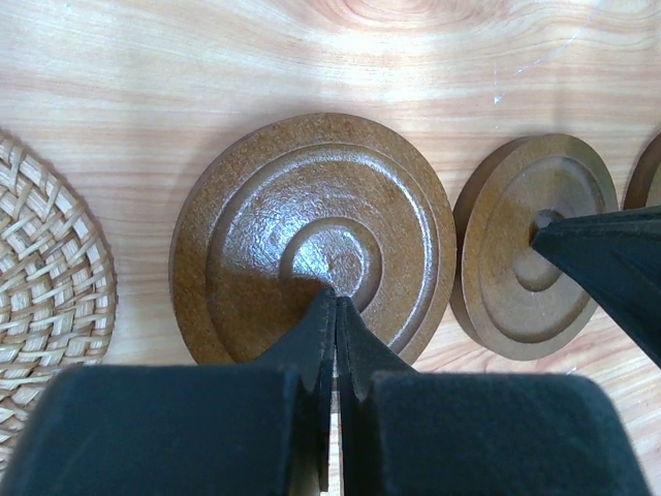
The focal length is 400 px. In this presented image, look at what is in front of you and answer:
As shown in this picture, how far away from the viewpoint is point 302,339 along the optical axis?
0.097 metres

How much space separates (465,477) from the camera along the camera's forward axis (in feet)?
0.096

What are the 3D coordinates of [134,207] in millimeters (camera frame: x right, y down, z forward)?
(-62, -14, 123)

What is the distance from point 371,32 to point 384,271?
0.290 feet

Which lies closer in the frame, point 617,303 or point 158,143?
point 158,143

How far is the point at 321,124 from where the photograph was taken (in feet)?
0.441

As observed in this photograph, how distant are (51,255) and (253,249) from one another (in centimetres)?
5.7

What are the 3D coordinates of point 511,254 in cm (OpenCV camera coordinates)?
(8.1, 0.1, 18.6)

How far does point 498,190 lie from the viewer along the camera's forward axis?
0.173 meters

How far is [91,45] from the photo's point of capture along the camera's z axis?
11.2 centimetres

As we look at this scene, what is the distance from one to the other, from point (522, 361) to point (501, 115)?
118 mm

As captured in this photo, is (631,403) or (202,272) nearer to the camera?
(202,272)

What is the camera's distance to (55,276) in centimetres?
11.3

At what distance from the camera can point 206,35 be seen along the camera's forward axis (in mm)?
124

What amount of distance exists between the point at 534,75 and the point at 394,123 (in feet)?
0.265

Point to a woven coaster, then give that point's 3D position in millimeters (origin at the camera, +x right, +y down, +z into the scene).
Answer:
(41, 279), at (-82, 8, 111)

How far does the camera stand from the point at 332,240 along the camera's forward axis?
0.471 feet

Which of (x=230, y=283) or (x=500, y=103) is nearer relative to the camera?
(x=230, y=283)
